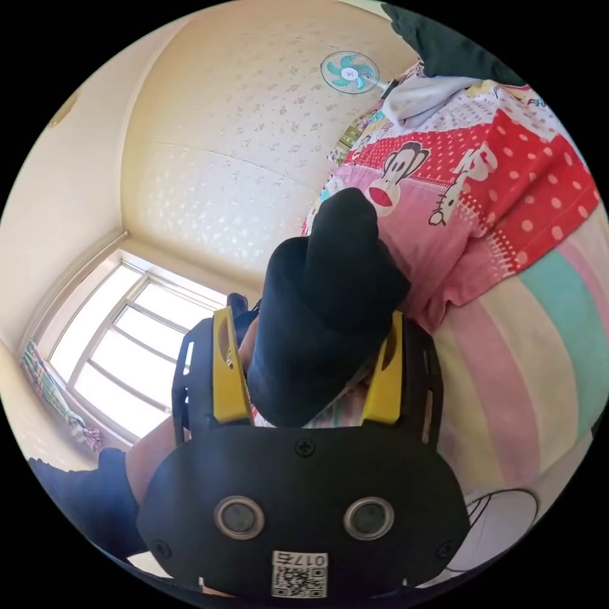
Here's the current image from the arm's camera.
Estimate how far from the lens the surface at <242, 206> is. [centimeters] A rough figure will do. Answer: Depth: 154 cm.
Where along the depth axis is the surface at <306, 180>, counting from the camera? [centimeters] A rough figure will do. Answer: 132 cm or so.
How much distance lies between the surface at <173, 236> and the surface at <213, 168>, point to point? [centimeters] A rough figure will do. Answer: Straight line: 105 cm.
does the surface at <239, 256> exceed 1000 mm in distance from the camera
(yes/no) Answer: yes
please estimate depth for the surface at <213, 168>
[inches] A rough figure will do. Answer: Roughly 49 in from the viewpoint.
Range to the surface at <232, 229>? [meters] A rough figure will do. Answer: 1.74 m.
